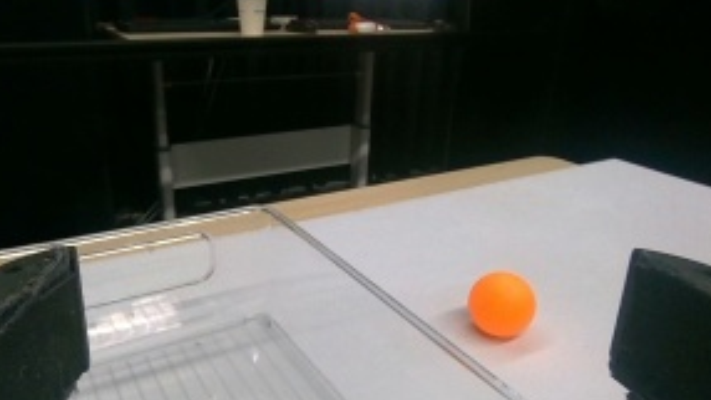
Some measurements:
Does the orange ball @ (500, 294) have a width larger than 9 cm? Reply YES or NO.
NO.
